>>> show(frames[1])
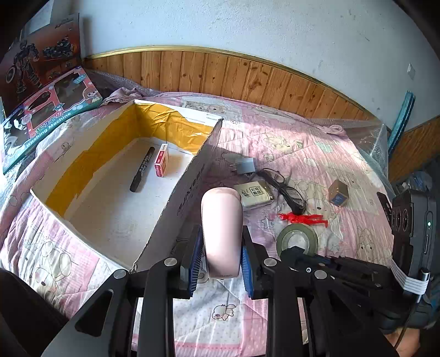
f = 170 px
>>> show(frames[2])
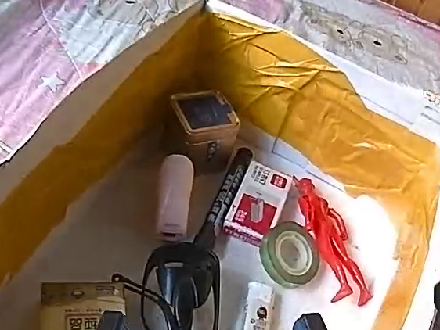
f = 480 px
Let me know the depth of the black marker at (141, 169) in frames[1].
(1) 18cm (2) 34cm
2
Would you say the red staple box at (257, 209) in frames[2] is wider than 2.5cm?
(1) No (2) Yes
2
